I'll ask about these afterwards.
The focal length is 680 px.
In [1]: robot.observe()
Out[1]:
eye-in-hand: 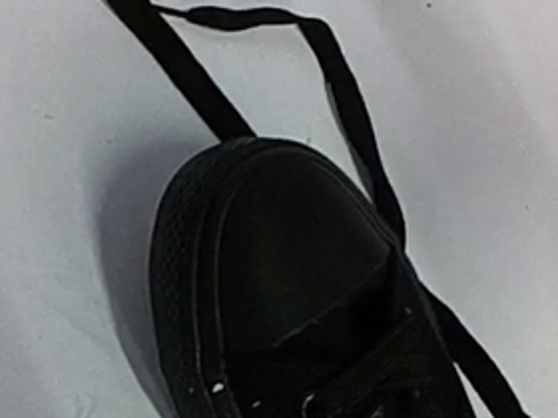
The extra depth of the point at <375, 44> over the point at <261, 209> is 12 cm.
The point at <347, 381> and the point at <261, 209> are 5 cm apart.
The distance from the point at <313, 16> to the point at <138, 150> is 10 cm.
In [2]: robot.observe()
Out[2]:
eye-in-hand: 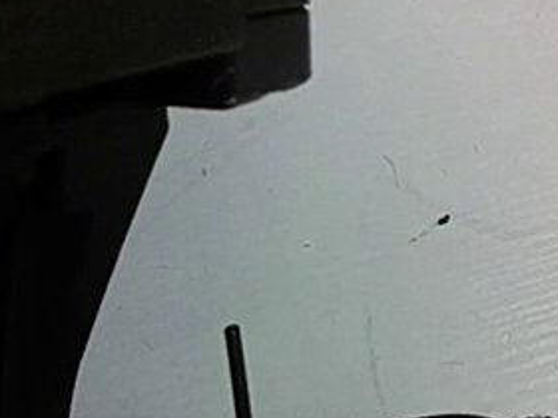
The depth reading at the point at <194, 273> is 25 cm.
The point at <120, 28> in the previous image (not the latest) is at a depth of 22 cm.
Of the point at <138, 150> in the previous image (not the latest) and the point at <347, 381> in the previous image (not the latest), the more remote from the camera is the point at <138, 150> in the previous image (not the latest).
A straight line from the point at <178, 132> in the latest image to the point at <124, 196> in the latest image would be 20 cm long.
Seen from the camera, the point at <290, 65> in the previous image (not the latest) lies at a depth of 26 cm.
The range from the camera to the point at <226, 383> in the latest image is 22 cm.
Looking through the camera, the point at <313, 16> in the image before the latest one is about 27 cm away.
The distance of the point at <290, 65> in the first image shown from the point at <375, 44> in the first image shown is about 5 cm.
